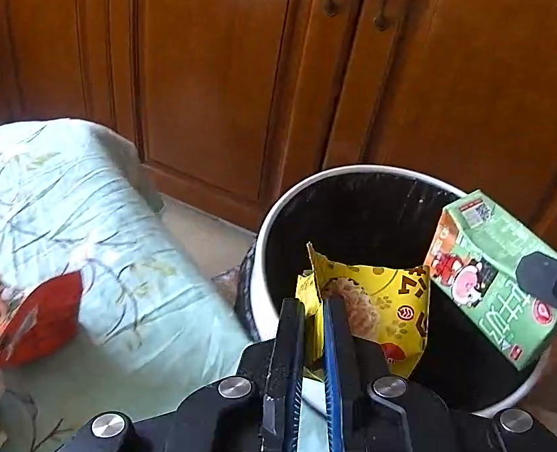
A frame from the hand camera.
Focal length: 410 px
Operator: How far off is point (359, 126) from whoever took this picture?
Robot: It's 59 centimetres away.
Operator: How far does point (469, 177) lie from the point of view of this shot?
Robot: About 57 centimetres.
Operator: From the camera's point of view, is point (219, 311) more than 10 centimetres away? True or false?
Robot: True
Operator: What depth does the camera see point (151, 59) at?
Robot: 66 centimetres, roughly.
